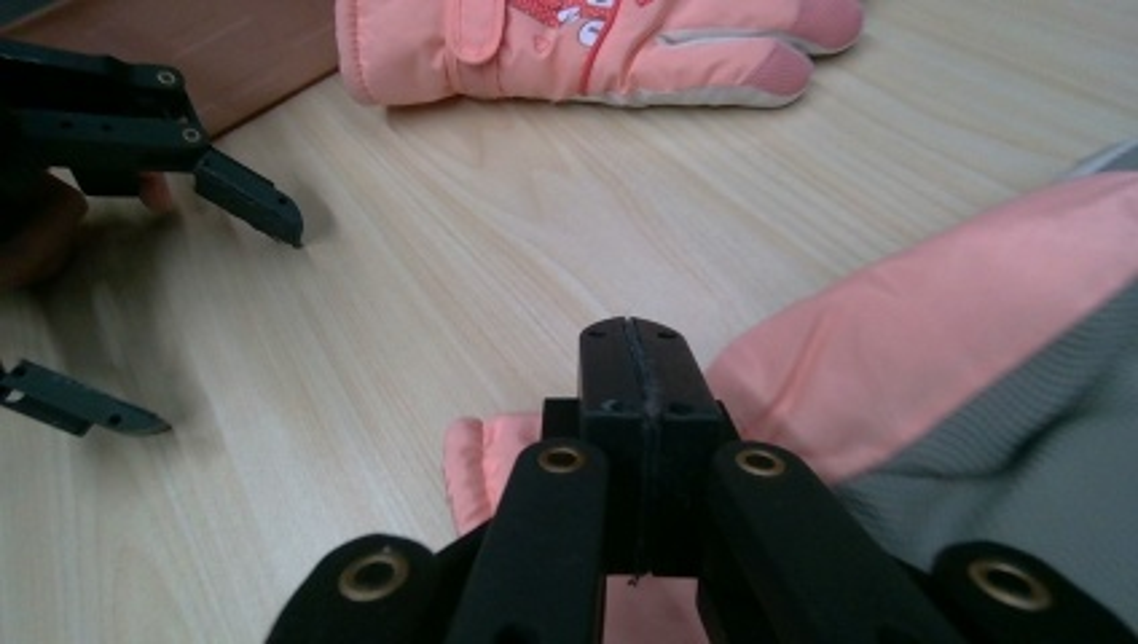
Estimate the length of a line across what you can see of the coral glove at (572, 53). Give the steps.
Physical span ~ 17.7 cm
Endpoints: (342, 53), (809, 53)
Span in the image = 809 - 342 = 467 px
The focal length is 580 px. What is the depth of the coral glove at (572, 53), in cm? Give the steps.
Distance = focal length * physical span / span in the image = 580 * 17.7 / 467 = 22.0 cm
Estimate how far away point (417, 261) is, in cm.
21.4
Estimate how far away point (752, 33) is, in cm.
20.9
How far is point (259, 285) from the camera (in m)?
0.23
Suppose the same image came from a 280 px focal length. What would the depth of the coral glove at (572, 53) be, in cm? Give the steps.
Distance = focal length * physical span / span in the image = 280 * 17.7 / 467 = 10.6 cm
